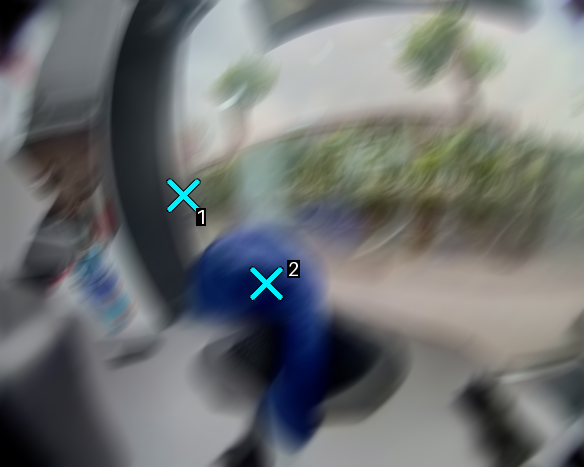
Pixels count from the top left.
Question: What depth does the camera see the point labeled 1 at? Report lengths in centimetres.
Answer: 27.2

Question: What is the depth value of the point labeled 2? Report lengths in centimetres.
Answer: 8.2

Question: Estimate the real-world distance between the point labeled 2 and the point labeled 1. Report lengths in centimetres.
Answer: 29.6

